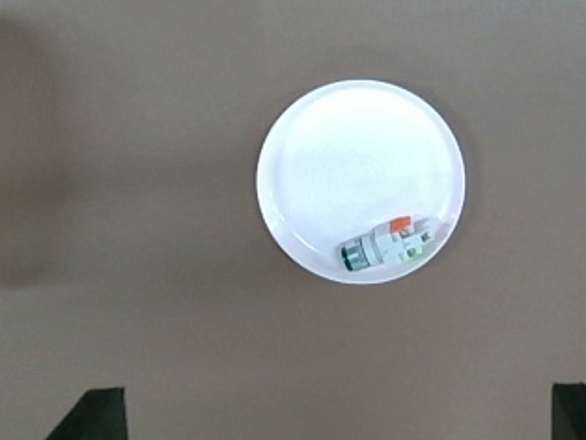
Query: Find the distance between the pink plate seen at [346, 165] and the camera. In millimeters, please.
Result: Roughly 652 mm.
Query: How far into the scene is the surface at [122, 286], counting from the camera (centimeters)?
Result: Roughly 71.5 cm.
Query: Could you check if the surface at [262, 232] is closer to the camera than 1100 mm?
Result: Yes.
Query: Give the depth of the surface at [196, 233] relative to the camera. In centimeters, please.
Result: Roughly 69.1 cm.
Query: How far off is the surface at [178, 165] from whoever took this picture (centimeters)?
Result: Roughly 67.7 cm.
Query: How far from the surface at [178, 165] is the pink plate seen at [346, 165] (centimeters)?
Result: Roughly 15.4 cm.
